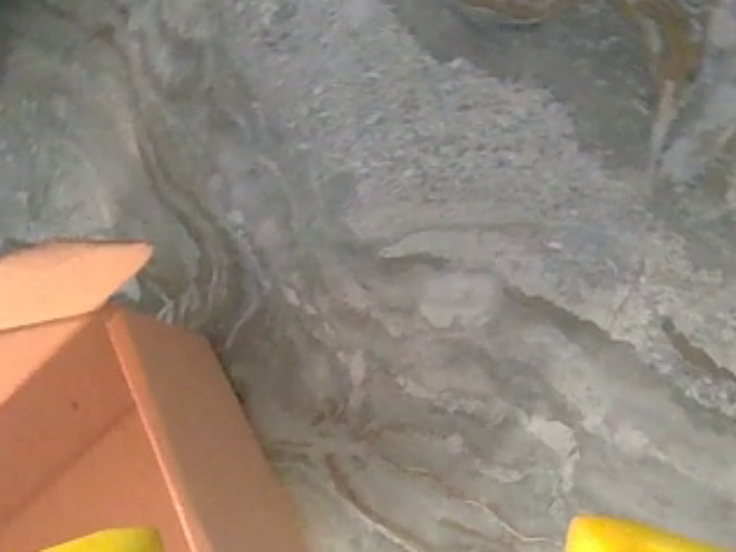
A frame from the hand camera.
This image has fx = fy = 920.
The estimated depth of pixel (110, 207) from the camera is 12.8 in.
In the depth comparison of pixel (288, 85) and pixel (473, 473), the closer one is pixel (473, 473).
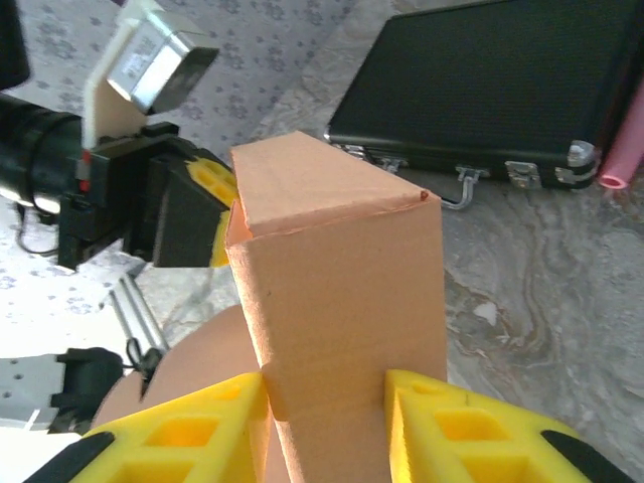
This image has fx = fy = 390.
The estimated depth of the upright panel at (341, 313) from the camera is 3.3 in.
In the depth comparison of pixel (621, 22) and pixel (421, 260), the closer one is pixel (421, 260).
